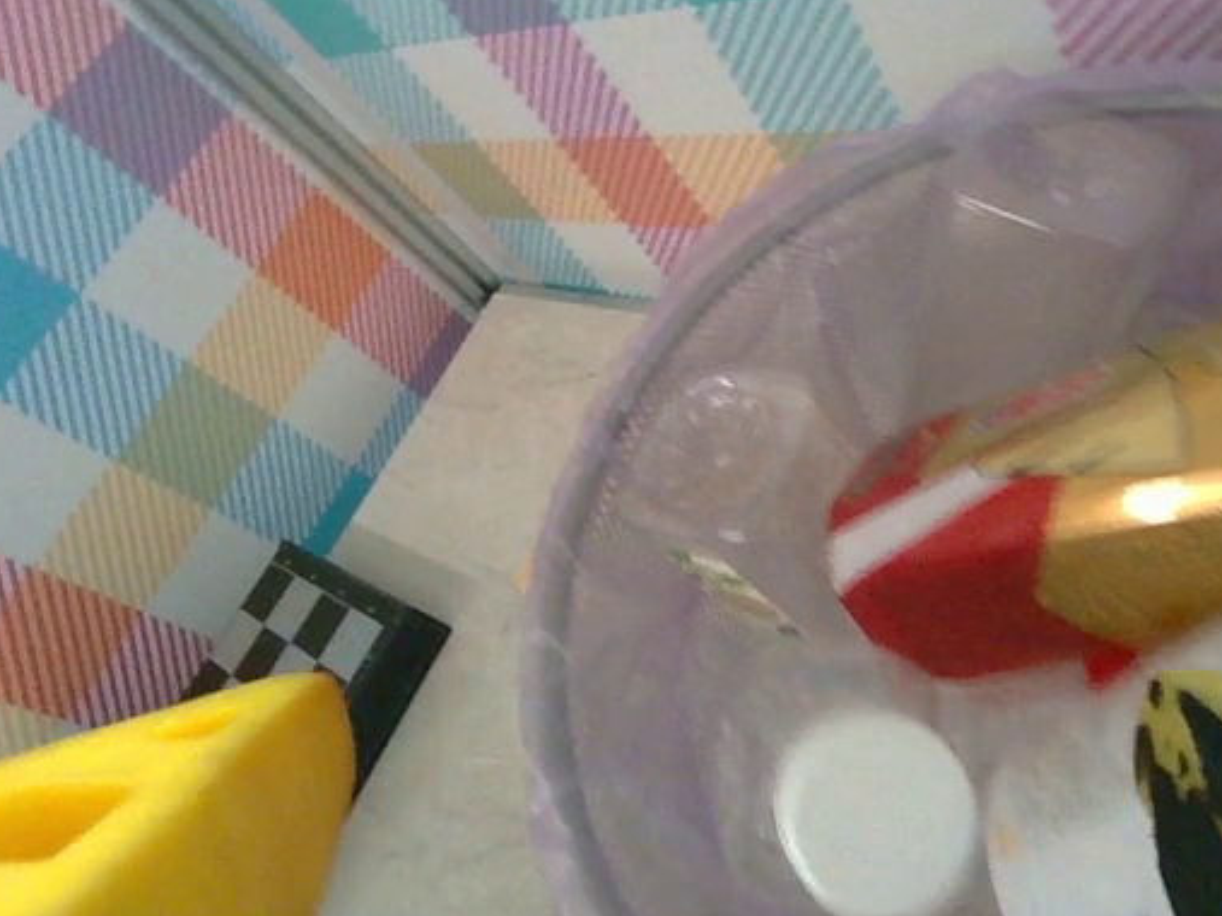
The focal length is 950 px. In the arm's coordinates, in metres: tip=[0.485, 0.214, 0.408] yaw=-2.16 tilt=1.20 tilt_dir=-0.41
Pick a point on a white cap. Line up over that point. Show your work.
White cap: pixel (876, 820)
Where the gripper would land: (953, 878)
Gap right in the image ≈ -0.010 m
Gap up in the image ≈ 0.009 m
Image right, in the arm's axes = (cos(yaw), sin(yaw)) = (cos(-2.16), sin(-2.16)) = (-0.556, -0.831)
Image up, in the arm's axes = (-sin(yaw), cos(yaw)) = (0.831, -0.556)
Move = gap right · image right + gap up · image up = -0.010 · (-0.556, -0.831) + 0.009 · (0.831, -0.556) = (0.013, 0.003) m
Goal = tip + move = (0.485, 0.214) + (0.013, 0.003) = (0.498, 0.217) m
Length of the move = √(0.013² + 0.003²) = 0.013 m
Lined up already (within 0.02 m)? 0.013 < 0.02, so yes
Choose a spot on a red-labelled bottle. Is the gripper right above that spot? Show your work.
Red-labelled bottle: pixel (1027, 555)
Where the gripper would land: (953, 878)
Gap right in the image ≈ 0.018 m
Gap up in the image ≈ 0.070 m
Image right, in the arm's axes = (cos(yaw), sin(yaw)) = (cos(-2.16), sin(-2.16)) = (-0.556, -0.831)
Image up, in the arm's axes = (-sin(yaw), cos(yaw)) = (0.831, -0.556)
Move = gap right · image right + gap up · image up = 0.018 · (-0.556, -0.831) + 0.070 · (0.831, -0.556) = (0.048, -0.054) m
Goal = tip + move = (0.485, 0.214) + (0.048, -0.054) = (0.533, 0.160) m
Length of the move = √(0.048² + (-0.054)²) = 0.072 m
Lined up (within 0.02 m)? 0.072 ≥ 0.02, so no
